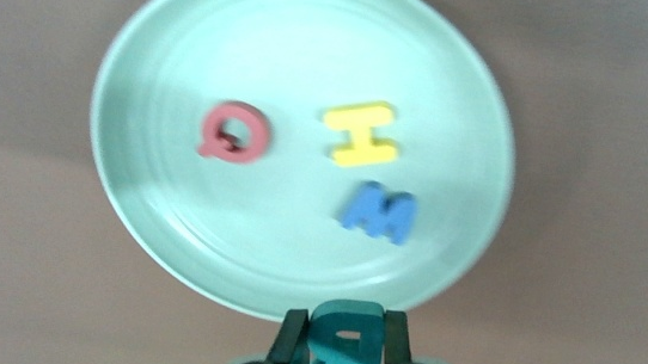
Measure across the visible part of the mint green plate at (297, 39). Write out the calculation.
Physical size ≈ 19.2 cm
Opposite edges: (94, 153), (508, 119)
Size in pixels = √((508 − 94)² + (153 − 119)²) = 415 px
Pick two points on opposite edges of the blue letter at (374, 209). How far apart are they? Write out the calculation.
Physical size ≈ 3.5 cm
Opposite edges: (351, 202), (411, 222)
Size in pixels = √((411 − 351)² + (222 − 202)²) = 63 px
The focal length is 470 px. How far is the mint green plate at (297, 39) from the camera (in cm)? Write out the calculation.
Depth = focal length × physical size ÷ size in pixels = 470 × 19.2 ÷ 415 = 21.7 cm
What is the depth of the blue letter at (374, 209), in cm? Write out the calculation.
Depth = focal length × physical size ÷ size in pixels = 470 × 3.5 ÷ 63 = 26.1 cm
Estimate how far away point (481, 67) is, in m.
0.192
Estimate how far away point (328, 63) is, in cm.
21.9
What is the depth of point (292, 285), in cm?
28.2
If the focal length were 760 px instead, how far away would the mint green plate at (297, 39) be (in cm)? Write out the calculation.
Depth = focal length × physical size ÷ size in pixels = 760 × 19.2 ÷ 415 = 35.2 cm
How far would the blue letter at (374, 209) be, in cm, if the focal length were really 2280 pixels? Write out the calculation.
Depth = focal length × physical size ÷ size in pixels = 2280 × 3.5 ÷ 63 = 126.7 cm
